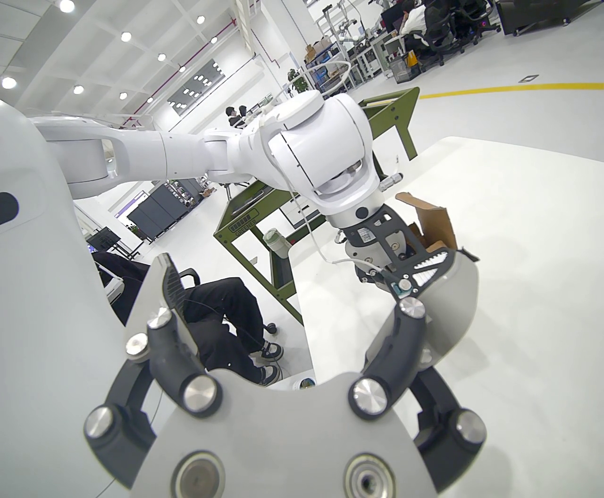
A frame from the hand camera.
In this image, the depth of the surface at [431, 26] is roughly 3168 mm.
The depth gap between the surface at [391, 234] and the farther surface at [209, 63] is 5404 mm.
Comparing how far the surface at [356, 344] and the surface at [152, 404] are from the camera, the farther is the surface at [356, 344].
